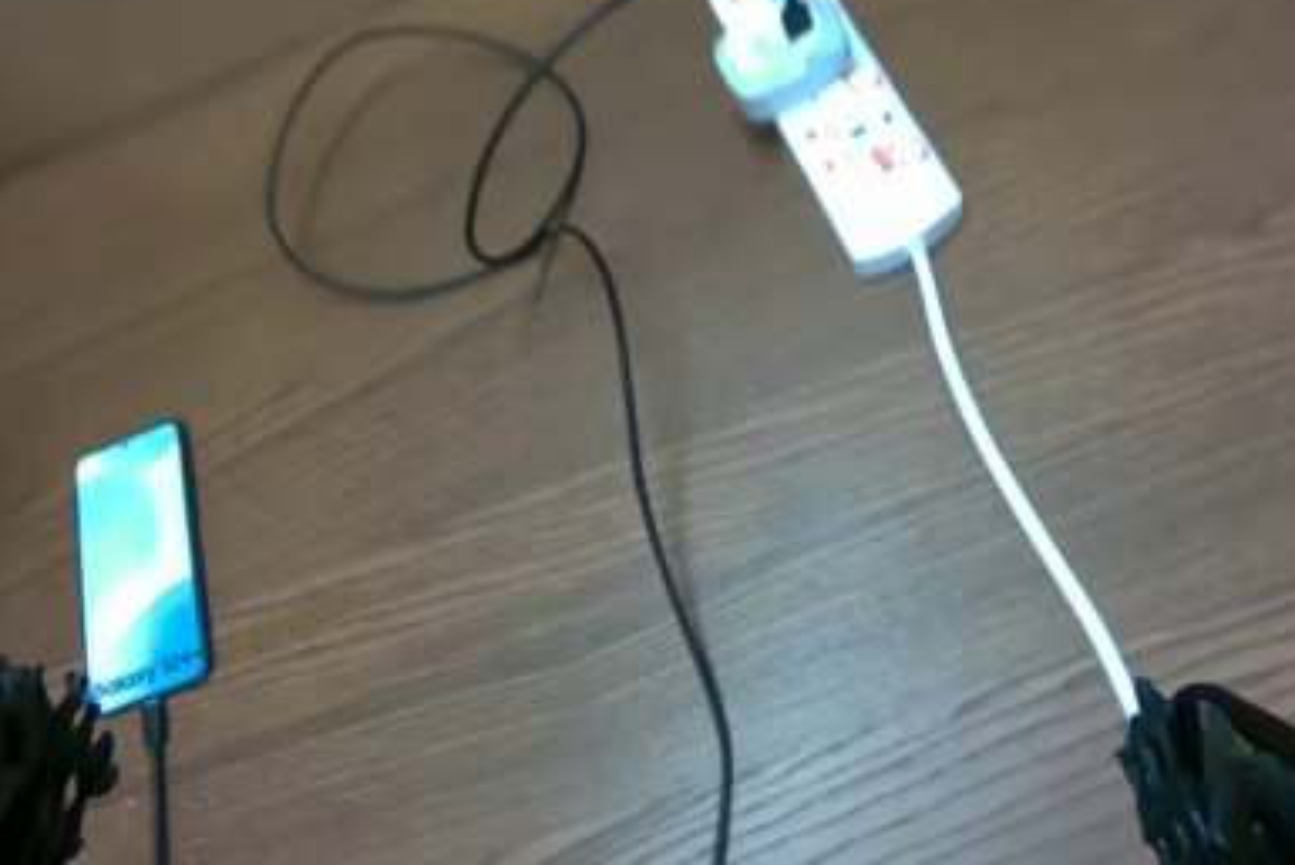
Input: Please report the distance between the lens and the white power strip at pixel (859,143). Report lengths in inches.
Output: 23 in
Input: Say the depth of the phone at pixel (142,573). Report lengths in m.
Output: 0.61 m
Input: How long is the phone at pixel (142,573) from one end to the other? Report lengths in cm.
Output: 15 cm
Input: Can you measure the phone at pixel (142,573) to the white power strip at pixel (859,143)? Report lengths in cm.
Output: 46 cm
